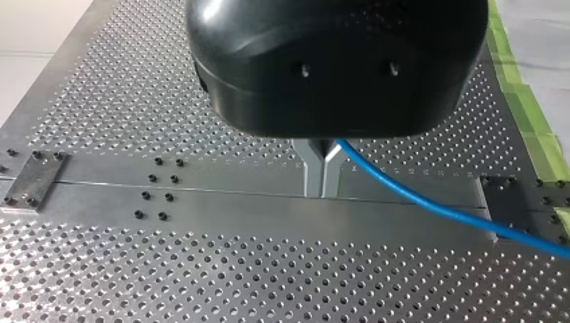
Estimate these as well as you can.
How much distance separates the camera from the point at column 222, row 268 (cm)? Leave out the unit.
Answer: 47.6
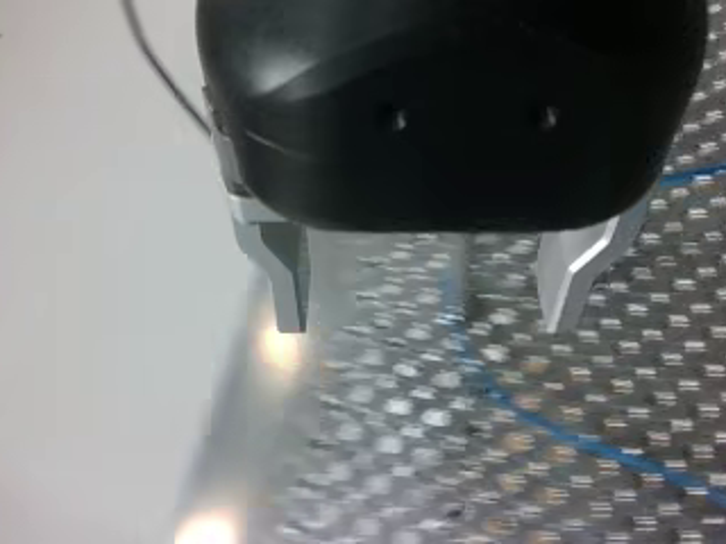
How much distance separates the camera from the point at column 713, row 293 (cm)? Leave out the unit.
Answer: 34.2
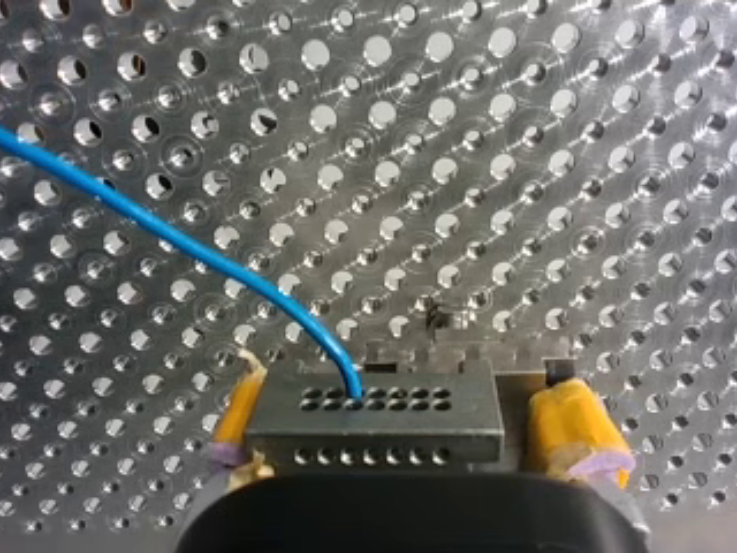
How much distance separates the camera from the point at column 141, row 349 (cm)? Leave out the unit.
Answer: 27.8
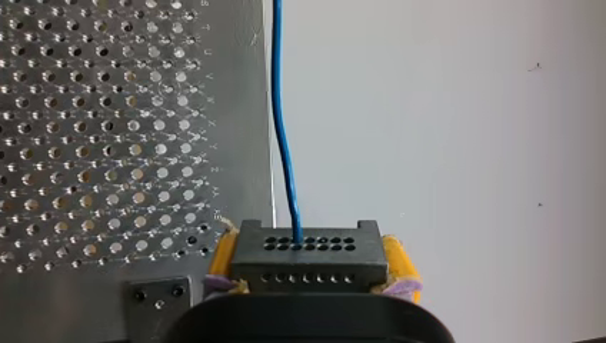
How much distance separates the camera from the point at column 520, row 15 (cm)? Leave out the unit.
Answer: 44.9
